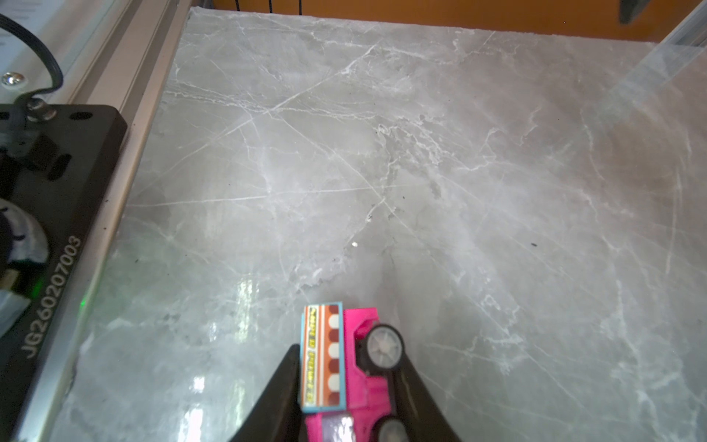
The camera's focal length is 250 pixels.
nearest pick (the spot at pixel (381, 149), the pink truck @ (359, 390)): the pink truck @ (359, 390)
distance the spot at pixel (213, 71) to the spot at pixel (495, 149): 21.6 cm
estimated depth of the spot at pixel (531, 154): 18.4 cm
the spot at pixel (495, 149) depth: 18.1 cm
the spot at pixel (342, 82) observed depth: 20.0 cm
